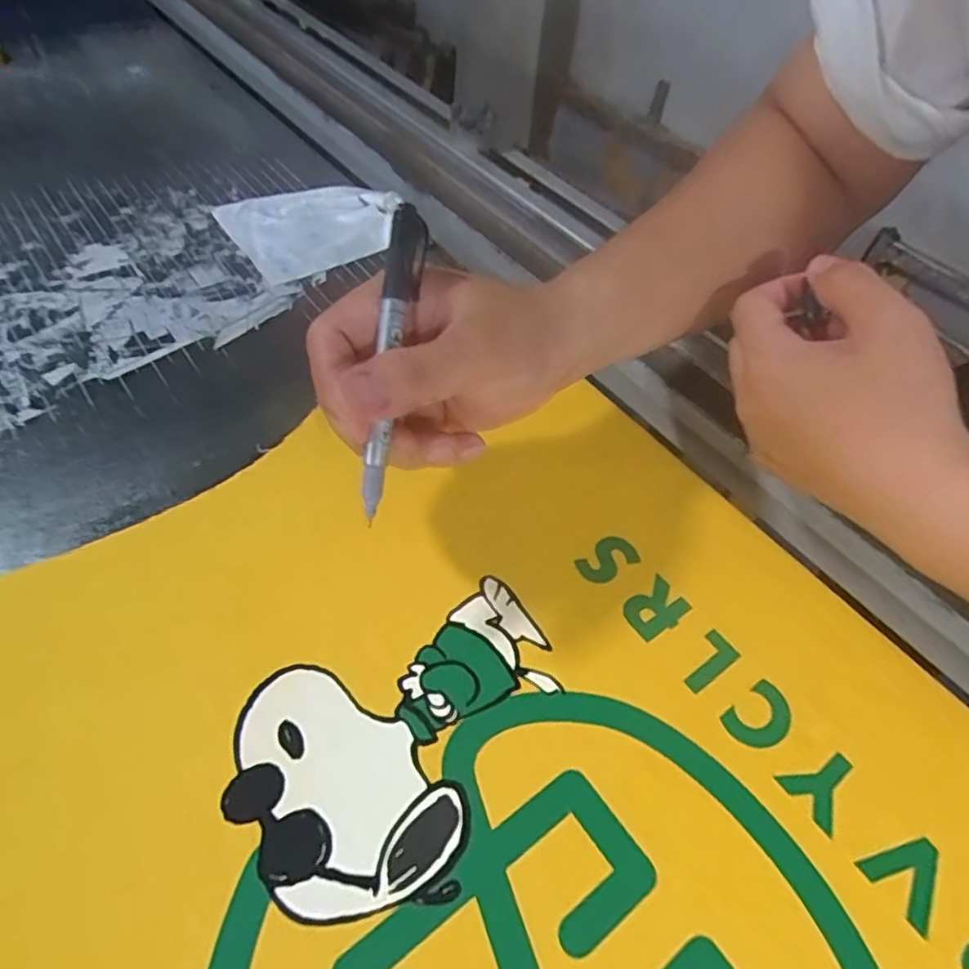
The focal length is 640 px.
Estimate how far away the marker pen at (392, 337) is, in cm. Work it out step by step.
Opposite edges: (416, 208), (365, 516)
Physical size parallel to the image plane ≈ 12.5 cm
Apparent size = sqrt((416 - 365)^2 + (516 - 208)^2) = 312 px
Depth = focal length * physical size / apparent size = 640 * 12.5 / 312 = 25.6 cm
